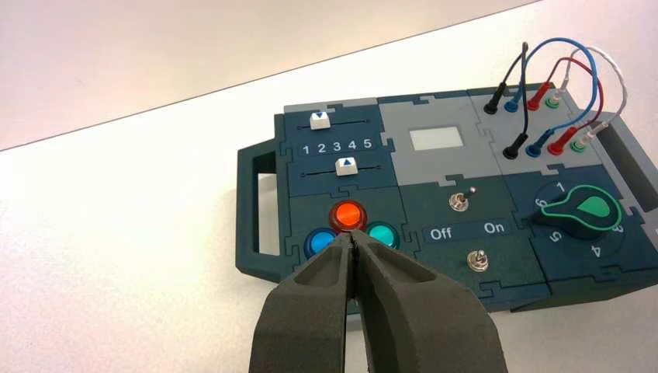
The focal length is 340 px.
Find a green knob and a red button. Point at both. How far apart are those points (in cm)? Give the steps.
Green knob: pixel (581, 211), depth ≈ 26.9 cm
Red button: pixel (348, 216), depth ≈ 28.3 cm
Difference across the image ≈ 18.8 cm
Depth difference = 28.3 - 26.9 = 1.4 cm
Straight-line distance = √(difference across the image² + depth difference²) = √(18.8² + 1.4²) = 18.9 cm
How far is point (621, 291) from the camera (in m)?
0.281
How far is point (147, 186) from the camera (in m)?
0.406
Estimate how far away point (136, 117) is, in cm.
45.8
